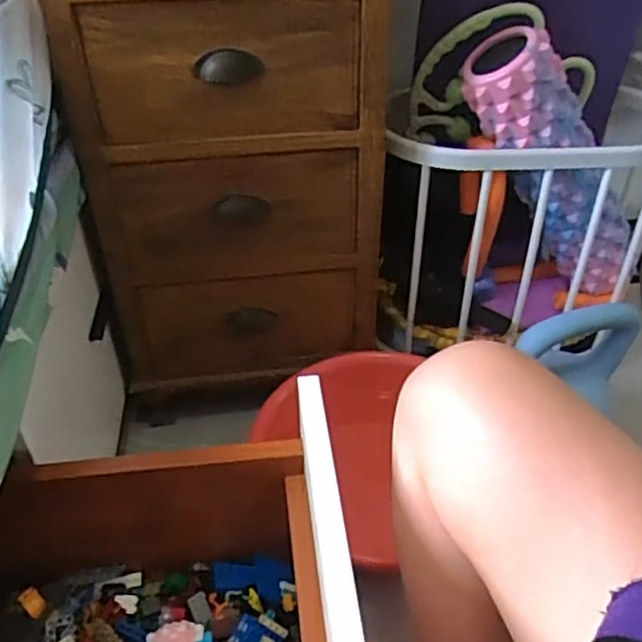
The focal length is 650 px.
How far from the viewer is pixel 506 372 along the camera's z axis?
49.1 centimetres

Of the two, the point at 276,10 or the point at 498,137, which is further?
the point at 498,137

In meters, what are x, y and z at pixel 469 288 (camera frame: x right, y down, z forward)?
(0.227, -0.051, 0.996)

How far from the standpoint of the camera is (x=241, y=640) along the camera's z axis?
580 millimetres

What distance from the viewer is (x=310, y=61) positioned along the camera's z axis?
2.433 feet

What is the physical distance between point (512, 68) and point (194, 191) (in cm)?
41.3

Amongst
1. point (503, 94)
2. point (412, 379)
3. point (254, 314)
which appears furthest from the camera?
point (254, 314)

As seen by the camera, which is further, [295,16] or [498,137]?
[498,137]

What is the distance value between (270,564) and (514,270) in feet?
2.08

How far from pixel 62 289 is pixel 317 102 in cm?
42.0

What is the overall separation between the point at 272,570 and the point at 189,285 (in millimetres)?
399

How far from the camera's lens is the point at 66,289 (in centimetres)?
87.8

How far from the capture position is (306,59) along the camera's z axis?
0.74 metres

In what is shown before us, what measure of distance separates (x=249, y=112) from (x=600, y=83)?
0.52 metres

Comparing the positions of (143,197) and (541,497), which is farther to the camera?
(143,197)

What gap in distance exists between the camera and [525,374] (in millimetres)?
495

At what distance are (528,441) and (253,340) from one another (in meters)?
0.57

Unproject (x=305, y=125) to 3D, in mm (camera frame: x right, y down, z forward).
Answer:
(-19, -238, 787)

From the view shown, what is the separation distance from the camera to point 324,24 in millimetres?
711

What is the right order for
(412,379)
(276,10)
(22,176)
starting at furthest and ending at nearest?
(276,10) → (22,176) → (412,379)

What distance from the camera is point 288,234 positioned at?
0.86 metres

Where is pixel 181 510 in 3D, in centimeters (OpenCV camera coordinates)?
(-13.4, 18.2, 62.7)

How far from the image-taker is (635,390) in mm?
1178
